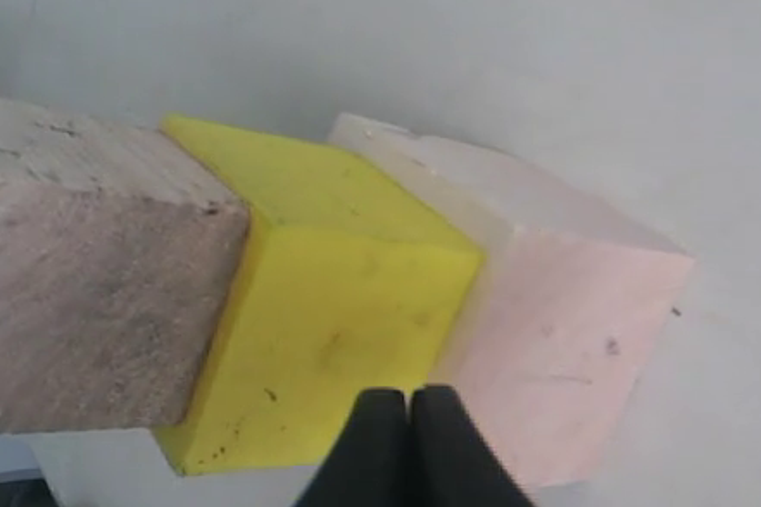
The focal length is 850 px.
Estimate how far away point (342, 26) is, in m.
0.39
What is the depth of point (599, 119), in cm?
27.7
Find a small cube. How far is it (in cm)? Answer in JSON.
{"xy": [99, 244], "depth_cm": 15.1}
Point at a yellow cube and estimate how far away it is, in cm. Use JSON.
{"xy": [356, 275], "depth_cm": 18.1}
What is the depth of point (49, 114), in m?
0.18
